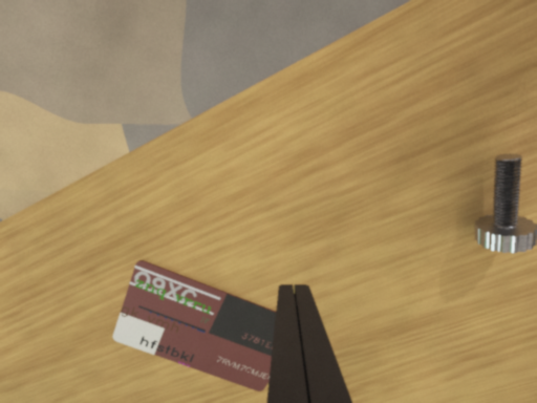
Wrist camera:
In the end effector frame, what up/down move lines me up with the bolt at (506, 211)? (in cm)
up 3.0 cm

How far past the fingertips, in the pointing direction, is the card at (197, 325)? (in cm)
2.1 cm

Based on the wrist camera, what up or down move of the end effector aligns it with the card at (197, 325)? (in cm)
down 4.2 cm

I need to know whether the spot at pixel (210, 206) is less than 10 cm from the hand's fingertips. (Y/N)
Y

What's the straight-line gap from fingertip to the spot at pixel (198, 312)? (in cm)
5.9 cm

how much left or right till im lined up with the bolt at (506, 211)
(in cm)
right 7.8 cm

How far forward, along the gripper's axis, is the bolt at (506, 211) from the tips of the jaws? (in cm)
0.9 cm

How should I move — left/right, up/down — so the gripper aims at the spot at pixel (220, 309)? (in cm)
left 3.3 cm and down 3.1 cm

